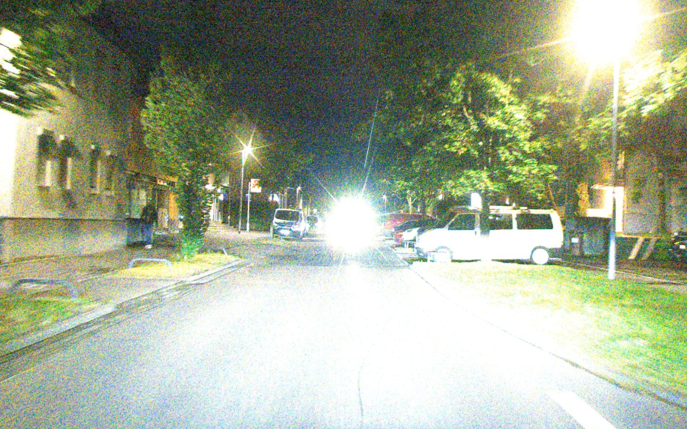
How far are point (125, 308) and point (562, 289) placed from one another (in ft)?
27.9

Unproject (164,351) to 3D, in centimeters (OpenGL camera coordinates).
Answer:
(-203, -148, -820)

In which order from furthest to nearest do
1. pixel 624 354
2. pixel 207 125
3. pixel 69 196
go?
pixel 69 196 > pixel 207 125 > pixel 624 354

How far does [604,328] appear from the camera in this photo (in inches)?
369

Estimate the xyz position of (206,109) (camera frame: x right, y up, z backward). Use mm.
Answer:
(-3834, 2808, -20294)

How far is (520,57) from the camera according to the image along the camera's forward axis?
19898 millimetres

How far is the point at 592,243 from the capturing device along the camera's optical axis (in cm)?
3283

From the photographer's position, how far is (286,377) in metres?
6.89

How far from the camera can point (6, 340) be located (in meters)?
8.33

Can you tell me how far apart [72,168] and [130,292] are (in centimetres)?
974

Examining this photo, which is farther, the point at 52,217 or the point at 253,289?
the point at 52,217

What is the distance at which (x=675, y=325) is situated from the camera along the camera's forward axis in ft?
30.1

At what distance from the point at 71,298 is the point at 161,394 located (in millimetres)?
6660

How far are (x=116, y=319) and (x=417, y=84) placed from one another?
42.3 feet

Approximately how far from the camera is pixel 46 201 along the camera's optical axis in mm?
20401

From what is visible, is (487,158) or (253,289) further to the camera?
(487,158)

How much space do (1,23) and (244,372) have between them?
5.16 meters

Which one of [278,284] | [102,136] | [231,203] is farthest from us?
[231,203]

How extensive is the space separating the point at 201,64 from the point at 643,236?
73.8 ft

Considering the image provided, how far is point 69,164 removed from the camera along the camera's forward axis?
2208 cm

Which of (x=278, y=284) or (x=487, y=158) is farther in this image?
(x=487, y=158)

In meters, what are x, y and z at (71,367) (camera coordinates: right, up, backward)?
(-2.77, -1.48, -7.40)

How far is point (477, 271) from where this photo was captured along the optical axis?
19.8 metres
